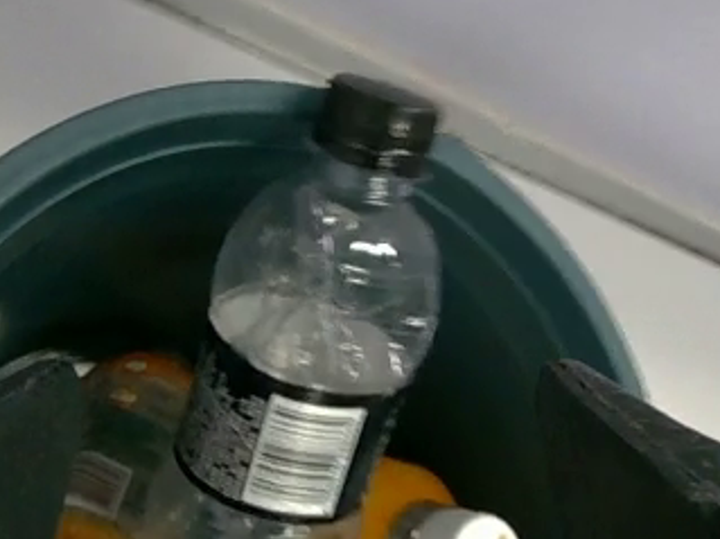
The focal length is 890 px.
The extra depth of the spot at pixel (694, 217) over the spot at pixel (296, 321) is 17.8 in.
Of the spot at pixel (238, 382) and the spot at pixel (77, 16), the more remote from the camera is the spot at pixel (77, 16).
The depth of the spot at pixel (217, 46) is 19.8 in.
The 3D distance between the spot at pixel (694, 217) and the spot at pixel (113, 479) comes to 21.0 in.
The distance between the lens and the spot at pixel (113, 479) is 10.1 in.
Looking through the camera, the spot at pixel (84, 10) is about 18.4 in away.
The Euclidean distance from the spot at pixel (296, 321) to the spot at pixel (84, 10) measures 12.6 in.
